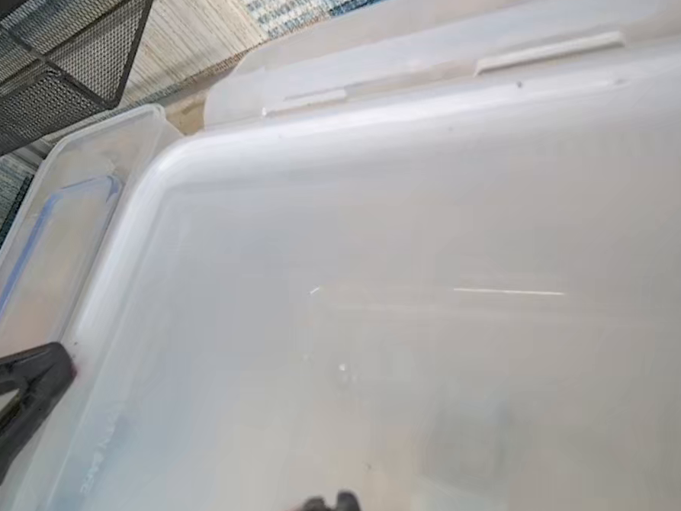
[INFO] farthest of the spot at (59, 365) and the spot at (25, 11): the spot at (25, 11)
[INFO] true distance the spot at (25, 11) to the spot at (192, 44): 18.0 centimetres
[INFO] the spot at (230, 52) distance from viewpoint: 50.8 centimetres
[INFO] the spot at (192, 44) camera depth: 51.1 centimetres
